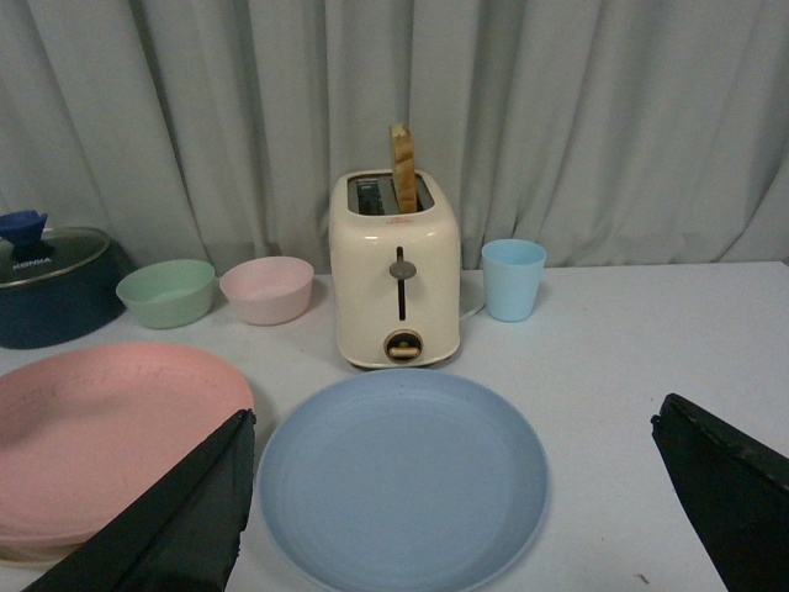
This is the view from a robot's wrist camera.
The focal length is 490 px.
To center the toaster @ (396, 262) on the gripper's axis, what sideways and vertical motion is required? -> To line the gripper up with the toaster @ (396, 262) in its own frame, it should move 0.8 cm to the left and 12.4 cm down.
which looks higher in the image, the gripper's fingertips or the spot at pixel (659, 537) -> In the image, the gripper's fingertips appear higher than the spot at pixel (659, 537).
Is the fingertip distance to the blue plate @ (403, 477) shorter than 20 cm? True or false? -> false
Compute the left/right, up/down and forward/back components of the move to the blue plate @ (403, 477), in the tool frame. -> The gripper should go 0.2 cm to the left, 25.2 cm down and 19.6 cm forward.
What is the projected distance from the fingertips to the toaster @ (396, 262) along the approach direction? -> Close to 33.2 cm.
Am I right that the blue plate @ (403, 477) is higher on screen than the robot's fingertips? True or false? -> False.
